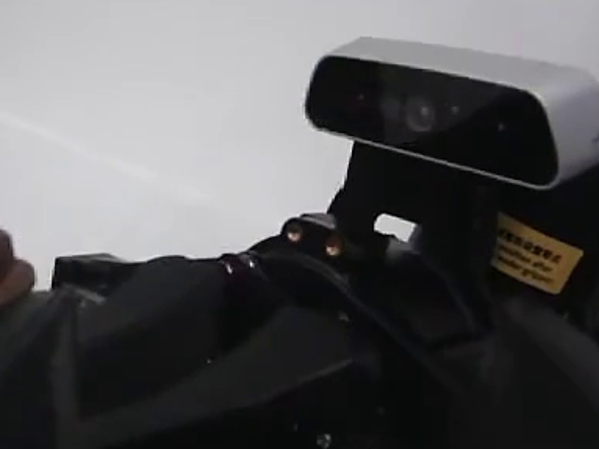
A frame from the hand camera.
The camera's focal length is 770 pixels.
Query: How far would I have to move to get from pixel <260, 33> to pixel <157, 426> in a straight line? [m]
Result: Around 0.638 meters
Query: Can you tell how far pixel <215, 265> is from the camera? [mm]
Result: Around 188 millimeters
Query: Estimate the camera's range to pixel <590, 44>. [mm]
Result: Around 672 millimeters
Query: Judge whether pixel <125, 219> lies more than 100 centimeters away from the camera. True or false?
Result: False
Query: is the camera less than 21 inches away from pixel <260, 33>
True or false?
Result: False
